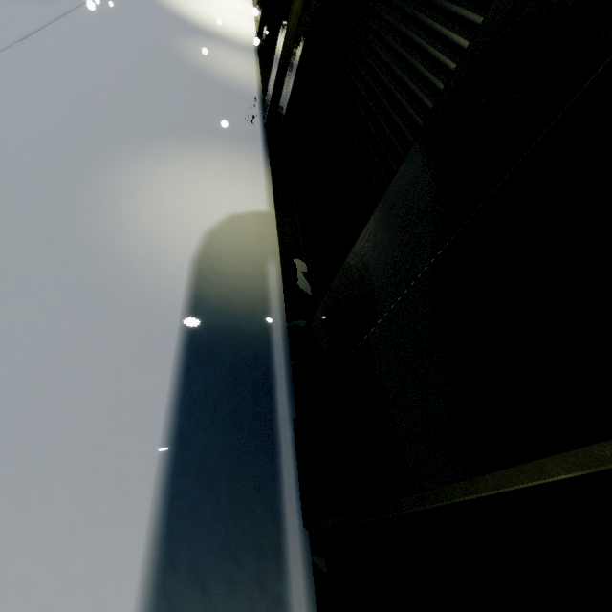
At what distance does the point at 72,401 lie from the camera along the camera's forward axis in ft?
8.63

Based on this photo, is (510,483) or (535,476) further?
(510,483)

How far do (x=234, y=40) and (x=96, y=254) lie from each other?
12.1 meters

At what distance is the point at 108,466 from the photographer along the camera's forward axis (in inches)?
96.1

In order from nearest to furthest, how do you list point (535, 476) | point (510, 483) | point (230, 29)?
point (535, 476)
point (510, 483)
point (230, 29)

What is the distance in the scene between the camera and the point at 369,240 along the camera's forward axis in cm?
253

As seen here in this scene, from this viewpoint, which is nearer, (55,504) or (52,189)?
(55,504)

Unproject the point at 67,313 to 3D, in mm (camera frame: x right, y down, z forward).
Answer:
(-2408, 72, 3088)

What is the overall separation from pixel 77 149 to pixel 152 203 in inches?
60.5

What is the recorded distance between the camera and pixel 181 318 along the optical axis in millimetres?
3477

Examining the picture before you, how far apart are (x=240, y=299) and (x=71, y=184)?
2.86 m

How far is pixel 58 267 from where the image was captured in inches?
132

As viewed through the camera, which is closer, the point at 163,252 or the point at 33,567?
the point at 33,567

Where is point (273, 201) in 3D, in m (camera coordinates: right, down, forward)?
(-0.61, -2.00, 5.84)

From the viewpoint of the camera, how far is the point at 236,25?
42.5ft

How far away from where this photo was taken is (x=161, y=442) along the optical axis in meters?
2.66

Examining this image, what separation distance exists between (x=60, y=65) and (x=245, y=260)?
6001 mm

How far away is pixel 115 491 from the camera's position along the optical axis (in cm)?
237

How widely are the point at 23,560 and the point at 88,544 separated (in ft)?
1.16

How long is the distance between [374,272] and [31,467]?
2.99m

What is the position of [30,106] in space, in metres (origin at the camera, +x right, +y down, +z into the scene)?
(-4.47, -3.23, 4.95)

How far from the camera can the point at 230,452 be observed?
9.18 feet

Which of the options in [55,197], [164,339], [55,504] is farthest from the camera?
[55,197]
